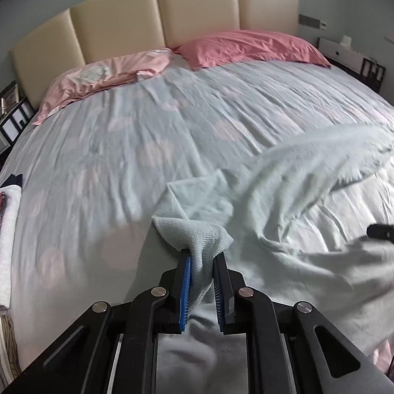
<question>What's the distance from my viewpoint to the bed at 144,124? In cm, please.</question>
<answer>32.4 cm</answer>
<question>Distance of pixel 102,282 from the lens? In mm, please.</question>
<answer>183 mm</answer>
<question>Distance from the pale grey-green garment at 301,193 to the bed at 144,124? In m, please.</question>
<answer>0.280 m</answer>
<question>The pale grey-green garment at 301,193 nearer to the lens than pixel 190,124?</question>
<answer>Yes</answer>
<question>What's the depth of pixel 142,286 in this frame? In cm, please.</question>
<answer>18.0 cm</answer>
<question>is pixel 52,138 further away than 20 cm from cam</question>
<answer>Yes</answer>
